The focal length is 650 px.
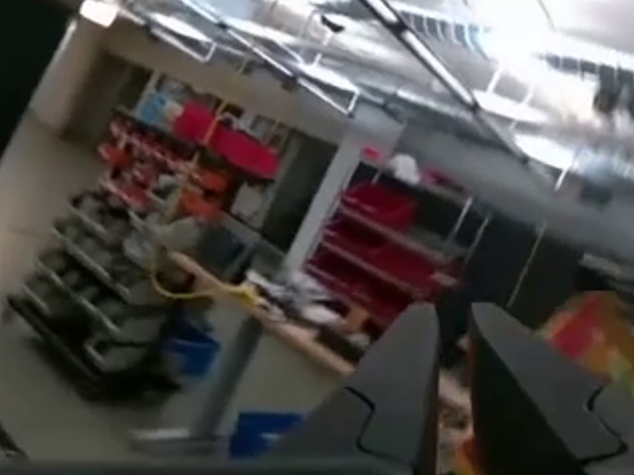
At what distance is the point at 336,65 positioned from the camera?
18.679 ft

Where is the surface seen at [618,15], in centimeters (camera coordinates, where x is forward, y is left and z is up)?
(369.3, -182.2, 134.7)

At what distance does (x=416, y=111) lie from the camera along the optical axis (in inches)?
222.52

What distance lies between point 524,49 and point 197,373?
10.217 ft

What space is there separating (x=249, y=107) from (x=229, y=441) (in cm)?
356.7

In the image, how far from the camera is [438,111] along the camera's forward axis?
557.2 centimetres

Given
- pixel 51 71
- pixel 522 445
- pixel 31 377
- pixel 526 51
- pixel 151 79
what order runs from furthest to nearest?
1. pixel 151 79
2. pixel 51 71
3. pixel 526 51
4. pixel 31 377
5. pixel 522 445

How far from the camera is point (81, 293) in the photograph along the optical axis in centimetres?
330.1

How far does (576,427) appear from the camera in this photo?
2.49 inches

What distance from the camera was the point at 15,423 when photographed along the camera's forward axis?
2651 mm

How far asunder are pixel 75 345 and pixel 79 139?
2.97 metres

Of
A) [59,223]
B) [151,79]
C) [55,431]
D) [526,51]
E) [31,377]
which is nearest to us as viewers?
[55,431]

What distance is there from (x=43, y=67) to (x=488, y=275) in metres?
3.76

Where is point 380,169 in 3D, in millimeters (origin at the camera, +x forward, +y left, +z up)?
(5727, -574, 605)

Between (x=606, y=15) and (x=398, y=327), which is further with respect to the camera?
(x=606, y=15)

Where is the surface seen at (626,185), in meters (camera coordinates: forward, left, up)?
(4.748, -2.392, 0.402)

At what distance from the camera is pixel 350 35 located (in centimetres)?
531.2

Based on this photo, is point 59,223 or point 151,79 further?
point 151,79

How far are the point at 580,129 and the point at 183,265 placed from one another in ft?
11.26

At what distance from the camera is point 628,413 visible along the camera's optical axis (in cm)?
6.5

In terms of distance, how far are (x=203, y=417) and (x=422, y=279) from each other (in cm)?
266.3

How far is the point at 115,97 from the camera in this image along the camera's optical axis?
228.04 inches

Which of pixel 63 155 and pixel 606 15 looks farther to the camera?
pixel 63 155
